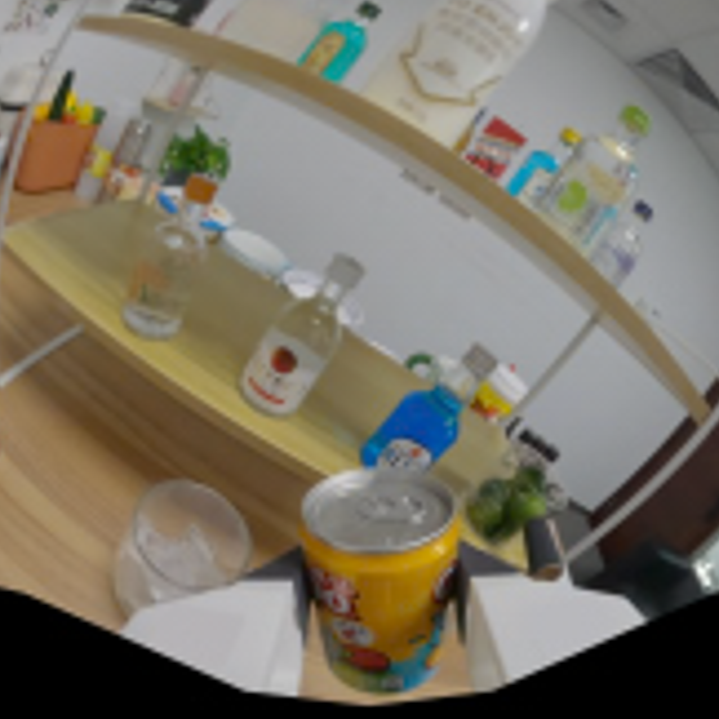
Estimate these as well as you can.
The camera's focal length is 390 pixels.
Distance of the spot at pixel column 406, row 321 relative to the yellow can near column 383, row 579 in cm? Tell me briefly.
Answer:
Estimated: 204.1 centimeters.
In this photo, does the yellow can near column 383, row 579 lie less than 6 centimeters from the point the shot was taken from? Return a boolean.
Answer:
false
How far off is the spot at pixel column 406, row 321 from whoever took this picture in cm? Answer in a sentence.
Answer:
Its depth is about 210.0 centimeters.
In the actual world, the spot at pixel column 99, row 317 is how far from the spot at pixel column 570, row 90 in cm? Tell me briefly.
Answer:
~223.7 centimeters
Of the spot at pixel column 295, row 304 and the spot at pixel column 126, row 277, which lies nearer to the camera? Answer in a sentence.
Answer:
The spot at pixel column 295, row 304 is closer to the camera.
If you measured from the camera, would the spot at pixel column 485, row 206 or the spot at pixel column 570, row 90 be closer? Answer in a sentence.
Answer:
That would be the spot at pixel column 485, row 206.
